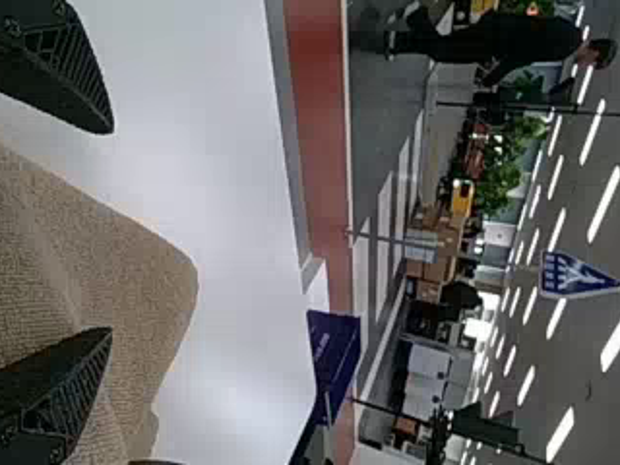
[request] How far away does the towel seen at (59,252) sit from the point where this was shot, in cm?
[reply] Approximately 22.6cm
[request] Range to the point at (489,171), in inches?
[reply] Approximately 343.4in
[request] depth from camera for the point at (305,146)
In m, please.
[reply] Approximately 2.670m
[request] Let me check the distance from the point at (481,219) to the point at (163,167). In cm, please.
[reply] Approximately 914.2cm
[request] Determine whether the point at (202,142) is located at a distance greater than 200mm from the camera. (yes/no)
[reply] Yes
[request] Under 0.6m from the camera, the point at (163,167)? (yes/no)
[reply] Yes
